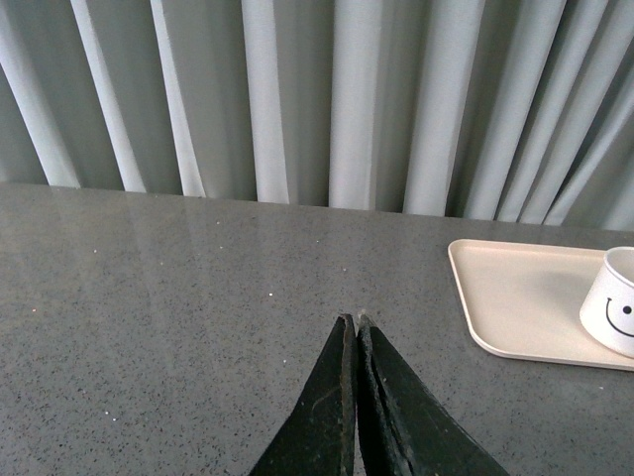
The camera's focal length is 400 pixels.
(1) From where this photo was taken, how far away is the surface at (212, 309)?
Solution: Depth: 454 millimetres.
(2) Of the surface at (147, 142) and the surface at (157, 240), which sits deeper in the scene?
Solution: The surface at (147, 142), it's more distant.
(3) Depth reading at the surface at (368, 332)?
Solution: Looks like 90 millimetres.
